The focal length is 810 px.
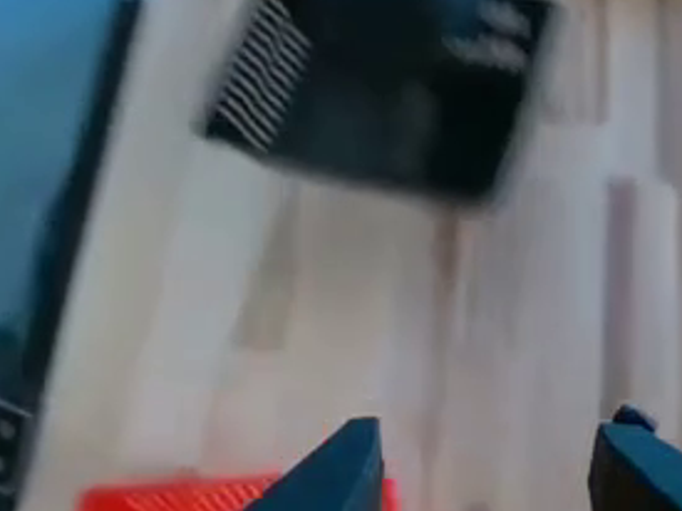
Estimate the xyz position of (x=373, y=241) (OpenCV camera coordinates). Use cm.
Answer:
(2.1, -0.8, 48.8)

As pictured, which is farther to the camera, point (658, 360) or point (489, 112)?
point (658, 360)

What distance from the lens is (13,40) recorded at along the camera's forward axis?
5.385 feet

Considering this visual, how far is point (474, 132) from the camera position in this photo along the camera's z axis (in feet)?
0.997

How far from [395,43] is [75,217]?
275mm

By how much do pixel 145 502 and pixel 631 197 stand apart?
331mm

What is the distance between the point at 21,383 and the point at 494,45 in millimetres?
323

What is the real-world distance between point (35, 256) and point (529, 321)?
0.299 metres

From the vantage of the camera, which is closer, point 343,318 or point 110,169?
point 343,318

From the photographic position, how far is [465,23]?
30.3 cm

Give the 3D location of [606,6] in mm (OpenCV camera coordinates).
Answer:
(182, -170, 545)

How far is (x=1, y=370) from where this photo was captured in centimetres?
44.7

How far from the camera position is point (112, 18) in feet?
1.864

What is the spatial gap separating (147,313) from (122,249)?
46 mm

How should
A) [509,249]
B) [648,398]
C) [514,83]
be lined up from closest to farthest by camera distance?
1. [514,83]
2. [648,398]
3. [509,249]

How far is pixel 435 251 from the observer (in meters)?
0.482

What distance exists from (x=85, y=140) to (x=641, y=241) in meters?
0.354

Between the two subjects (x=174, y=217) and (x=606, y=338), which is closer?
(x=606, y=338)

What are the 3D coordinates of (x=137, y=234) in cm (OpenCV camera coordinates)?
(-12.2, -1.2, 50.2)

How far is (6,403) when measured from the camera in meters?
0.435

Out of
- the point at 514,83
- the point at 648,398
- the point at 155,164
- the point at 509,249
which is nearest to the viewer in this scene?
the point at 514,83

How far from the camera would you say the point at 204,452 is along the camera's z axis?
445mm

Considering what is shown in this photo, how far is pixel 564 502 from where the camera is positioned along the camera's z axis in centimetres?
41.8
